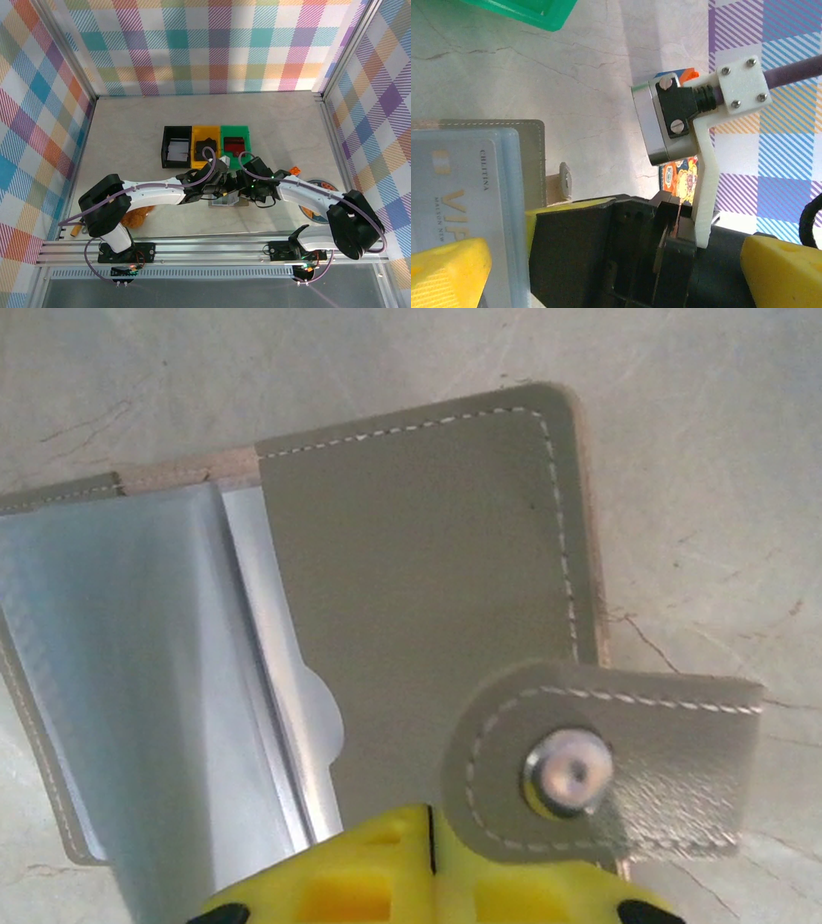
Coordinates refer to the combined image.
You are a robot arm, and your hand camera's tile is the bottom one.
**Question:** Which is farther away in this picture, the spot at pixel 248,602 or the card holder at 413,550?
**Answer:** spot at pixel 248,602

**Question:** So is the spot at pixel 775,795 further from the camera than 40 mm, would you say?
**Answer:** Yes.

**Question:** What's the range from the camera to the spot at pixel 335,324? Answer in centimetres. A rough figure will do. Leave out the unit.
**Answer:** 10

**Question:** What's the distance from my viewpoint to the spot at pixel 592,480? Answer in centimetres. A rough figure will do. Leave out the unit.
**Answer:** 9

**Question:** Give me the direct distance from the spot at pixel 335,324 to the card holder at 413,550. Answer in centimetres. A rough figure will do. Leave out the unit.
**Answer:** 4

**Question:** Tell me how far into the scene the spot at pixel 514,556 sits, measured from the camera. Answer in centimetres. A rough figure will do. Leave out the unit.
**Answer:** 10

